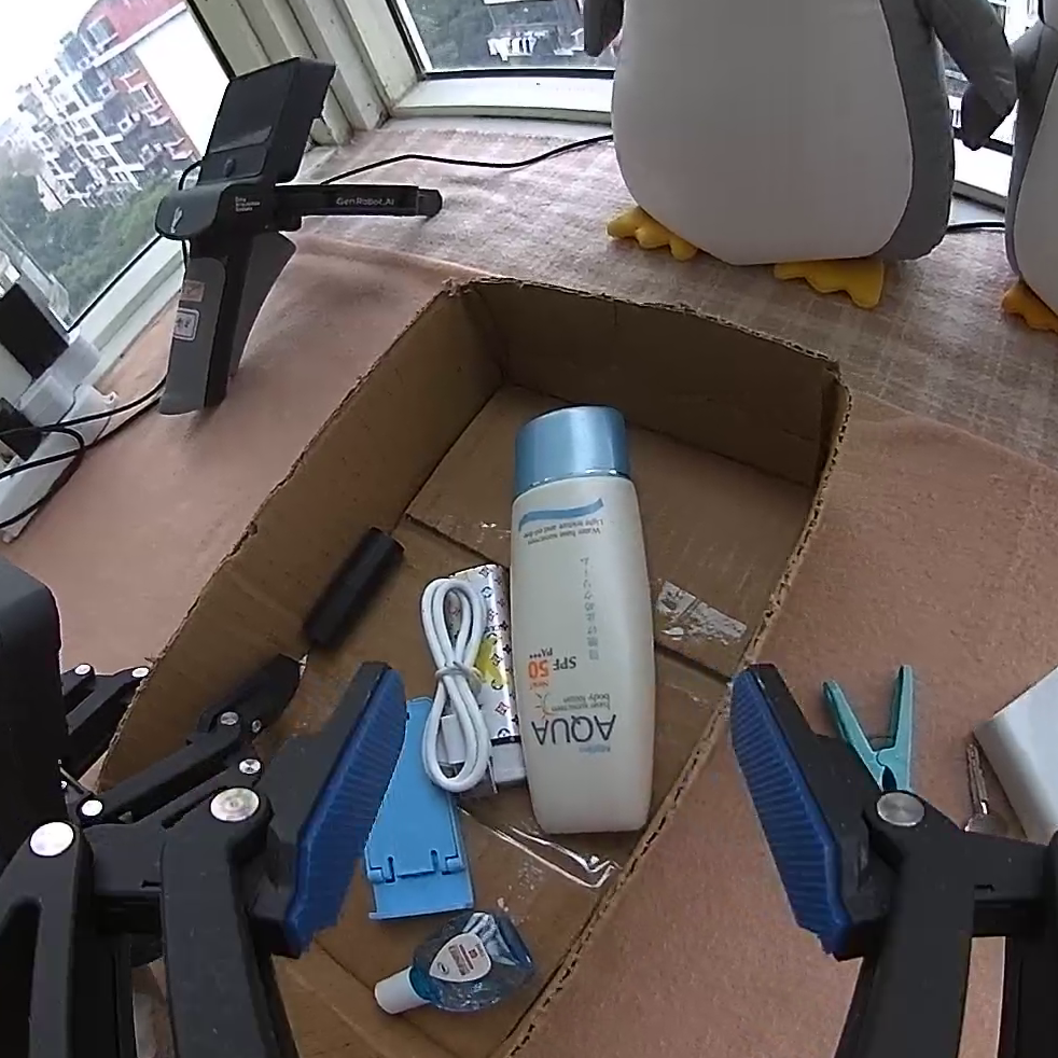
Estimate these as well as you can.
If the gripper were lined up over the teal clothespin but meant to reach the black cylinder at <353, 586>, which way should it shift in the image, left or right?
Left
If you number the objects in this photo along a horizontal line so that the black cylinder at <353, 586> gets a larger number than the sunscreen bottle at <585, 640>, do you start counting from the left or right?
Right
If the camera were focused on the patterned tube, would switching to the white charger block at <1054, 753> mean focusing farther away?
No
Moving the teal clothespin the greatest distance sideways to touch a side border, which border, left or right, would it touch?
Left
Seen from the camera, does reaching the patterned tube from its right put the hand between the white charger block at <1054, 753> and the patterned tube?
Yes
